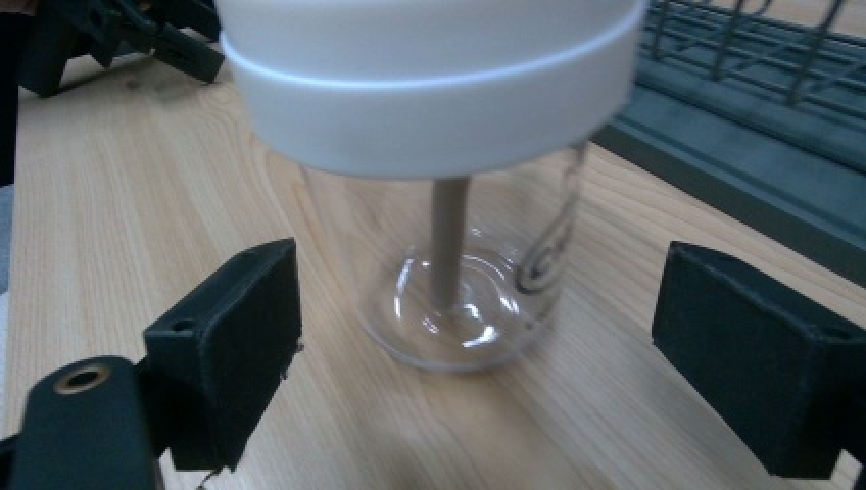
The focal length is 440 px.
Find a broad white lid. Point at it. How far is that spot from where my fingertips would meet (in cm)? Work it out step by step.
Where the fingertips would meet: pixel (467, 278), depth ≈ 11.2 cm
Broad white lid: pixel (401, 88), depth ≈ 7.4 cm
Forward = object depth - fingertip depth = 7.4 - 11.2 = -3.8 cm
Right of the fingertips ≈ -1.4 cm
Down from the fingertips ≈ -3.5 cm
Total distance = √(forward² + right² + down²) = √((-3.8)² + (-1.4)² + (-3.5)²) = 5.4 cm
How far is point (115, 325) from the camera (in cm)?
16.9
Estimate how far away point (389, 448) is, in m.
0.127
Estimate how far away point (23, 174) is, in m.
0.255
